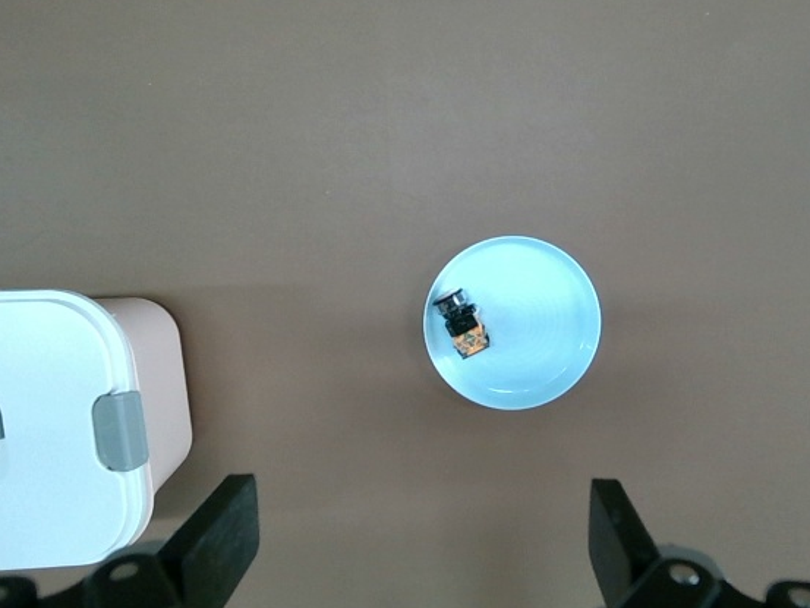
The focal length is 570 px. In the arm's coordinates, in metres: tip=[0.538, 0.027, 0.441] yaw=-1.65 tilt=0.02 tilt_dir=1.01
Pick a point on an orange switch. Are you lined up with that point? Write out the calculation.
Orange switch: at (465, 327)
Where the gripper would land: (460, 302)
Error right in the image ~ 0.004 m
Error up in the image ~ -0.026 m
Image right, in the arm's axes = (cos(yaw), sin(yaw)) = (cos(-1.65), sin(-1.65)) = (-0.079, -0.997)
Image up, in the arm's axes = (-sin(yaw), cos(yaw)) = (0.997, -0.079)
Move = error right * image right + error up * image up = 0.004 * (-0.079, -0.997) + (-0.026) * (0.997, -0.079) = (-0.026, -0.002) m
Goal = tip + move = (0.538, 0.027) + (-0.026, -0.002) = (0.512, 0.025) m
Distance to move = sqrt((-0.026)**2 + (-0.002)**2) = 0.026 m
Lined up (within 0.02 m)? 0.026 >= 0.02, so no
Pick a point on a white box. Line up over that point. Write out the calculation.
White box: at (53, 416)
Where the gripper would land: (460, 302)
Error right in the image ~ -0.331 m
Error up in the image ~ -0.073 m
Image right, in the arm's axes = (cos(yaw), sin(yaw)) = (cos(-1.65), sin(-1.65)) = (-0.079, -0.997)
Image up, in the arm's axes = (-sin(yaw), cos(yaw)) = (0.997, -0.079)
Move = error right * image right + error up * image up = -0.331 * (-0.079, -0.997) + (-0.073) * (0.997, -0.079) = (-0.047, 0.336) m
Goal = tip + move = (0.538, 0.027) + (-0.047, 0.336) = (0.491, 0.363) m
Distance to move = sqrt((-0.047)**2 + 0.336**2) = 0.339 m
Already lined up (within 0.02 m)? 0.339 >= 0.02, so no
